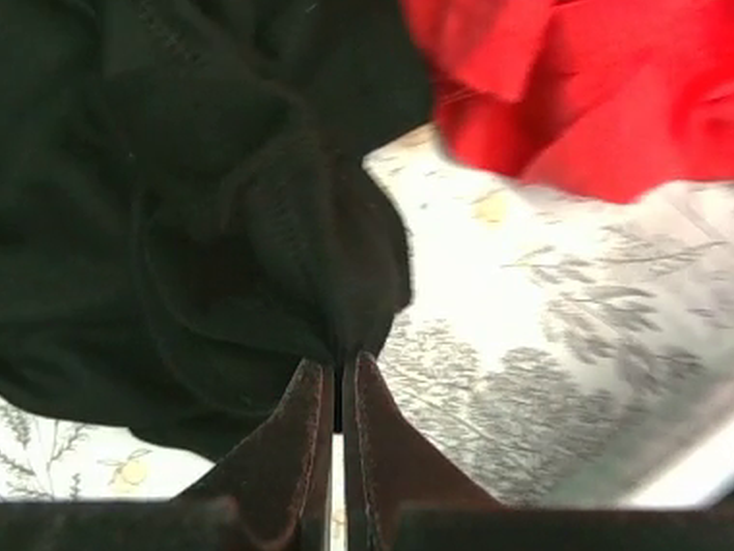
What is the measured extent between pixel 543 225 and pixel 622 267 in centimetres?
3.6

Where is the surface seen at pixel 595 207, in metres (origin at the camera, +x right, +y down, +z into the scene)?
(0.088, -0.026, 0.293)

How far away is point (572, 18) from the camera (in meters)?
0.221

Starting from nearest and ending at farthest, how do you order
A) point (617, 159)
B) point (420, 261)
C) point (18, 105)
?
point (18, 105), point (617, 159), point (420, 261)

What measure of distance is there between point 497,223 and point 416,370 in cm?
6.4

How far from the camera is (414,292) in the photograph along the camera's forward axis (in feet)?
0.937

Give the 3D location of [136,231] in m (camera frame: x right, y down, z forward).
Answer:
(-0.065, -0.012, 0.211)

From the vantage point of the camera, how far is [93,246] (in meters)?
0.224

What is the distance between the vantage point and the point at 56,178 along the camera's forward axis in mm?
222

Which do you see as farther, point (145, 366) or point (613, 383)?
point (613, 383)

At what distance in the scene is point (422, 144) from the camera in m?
0.281

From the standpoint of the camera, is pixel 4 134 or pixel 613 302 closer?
pixel 4 134

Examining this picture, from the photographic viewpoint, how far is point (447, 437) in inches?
11.60

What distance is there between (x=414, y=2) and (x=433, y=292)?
10.4 cm

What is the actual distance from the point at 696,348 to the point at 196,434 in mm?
196

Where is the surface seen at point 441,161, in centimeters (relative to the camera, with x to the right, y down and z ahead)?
(2.7, -4.2, 28.3)

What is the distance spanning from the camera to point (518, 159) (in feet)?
0.902

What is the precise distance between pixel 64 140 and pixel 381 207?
98mm

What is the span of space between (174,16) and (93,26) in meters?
0.028

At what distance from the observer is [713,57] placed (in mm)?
251

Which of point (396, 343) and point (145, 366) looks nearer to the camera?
point (145, 366)

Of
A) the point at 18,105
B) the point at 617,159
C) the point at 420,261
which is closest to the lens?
the point at 18,105

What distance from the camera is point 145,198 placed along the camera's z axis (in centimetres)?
21.0
